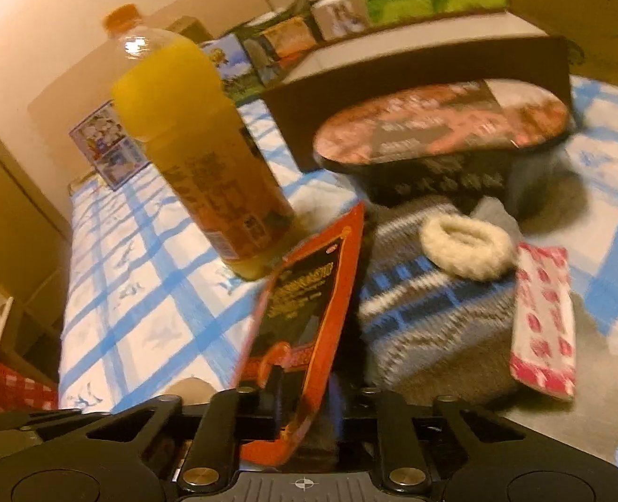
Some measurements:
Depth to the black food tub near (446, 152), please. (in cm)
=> 21.0 centimetres
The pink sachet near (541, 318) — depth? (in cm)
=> 13.1 centimetres
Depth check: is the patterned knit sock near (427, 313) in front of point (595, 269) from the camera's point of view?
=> yep
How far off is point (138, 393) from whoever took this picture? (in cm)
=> 27.9 centimetres
